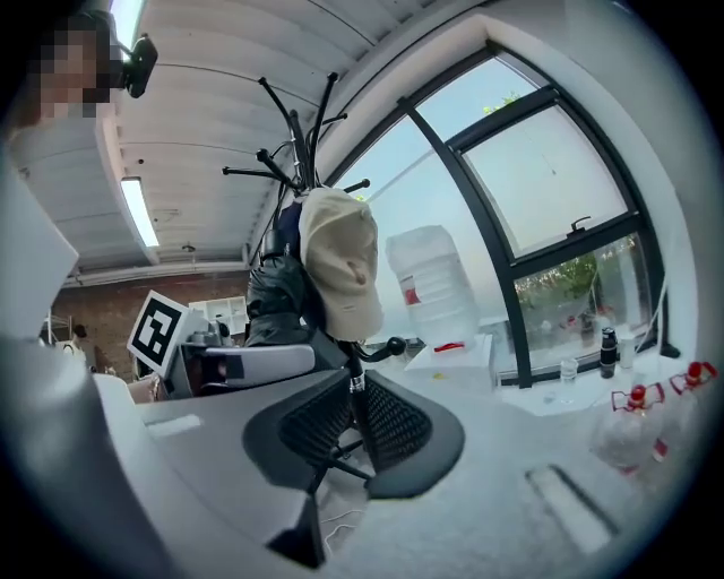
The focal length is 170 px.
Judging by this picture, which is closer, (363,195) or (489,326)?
(489,326)

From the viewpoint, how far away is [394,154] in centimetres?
120.6

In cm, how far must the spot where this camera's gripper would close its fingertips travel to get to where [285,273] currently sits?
13.6

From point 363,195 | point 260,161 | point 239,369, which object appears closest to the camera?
point 239,369

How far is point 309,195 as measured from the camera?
26.1cm

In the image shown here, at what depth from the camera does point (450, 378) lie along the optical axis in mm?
463

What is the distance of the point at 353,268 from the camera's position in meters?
0.25

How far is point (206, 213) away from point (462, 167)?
2897 millimetres

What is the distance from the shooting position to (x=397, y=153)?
3.874 feet

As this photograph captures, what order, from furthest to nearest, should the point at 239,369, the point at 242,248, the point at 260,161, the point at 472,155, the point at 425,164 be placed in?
the point at 242,248 → the point at 425,164 → the point at 472,155 → the point at 260,161 → the point at 239,369

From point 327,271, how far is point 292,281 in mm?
49

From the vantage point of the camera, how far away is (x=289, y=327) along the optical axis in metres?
0.17

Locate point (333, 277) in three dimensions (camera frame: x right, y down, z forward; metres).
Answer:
(-0.035, -0.010, 0.229)

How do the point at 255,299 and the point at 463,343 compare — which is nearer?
the point at 255,299

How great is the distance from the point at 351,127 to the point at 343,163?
41.1cm

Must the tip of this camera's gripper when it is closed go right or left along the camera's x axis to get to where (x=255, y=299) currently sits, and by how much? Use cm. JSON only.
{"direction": "left", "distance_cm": 10.4}

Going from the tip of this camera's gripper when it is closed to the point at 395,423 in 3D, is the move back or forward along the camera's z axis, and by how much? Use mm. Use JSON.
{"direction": "back", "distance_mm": 34}

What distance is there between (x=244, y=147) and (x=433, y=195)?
5.962 feet

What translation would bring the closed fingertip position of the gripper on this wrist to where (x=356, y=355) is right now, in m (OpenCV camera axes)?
(0.004, 0.059, 0.153)

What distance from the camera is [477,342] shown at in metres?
0.55

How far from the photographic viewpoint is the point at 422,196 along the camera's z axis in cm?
108.9

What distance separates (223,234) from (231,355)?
3261mm

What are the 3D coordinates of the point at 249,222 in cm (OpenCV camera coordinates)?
(-175.2, -100.6, 237.5)

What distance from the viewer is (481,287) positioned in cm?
88.5

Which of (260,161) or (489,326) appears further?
(489,326)

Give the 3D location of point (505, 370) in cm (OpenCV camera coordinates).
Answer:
(93.3, 54.6, 82.5)

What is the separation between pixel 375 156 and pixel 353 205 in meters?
1.55
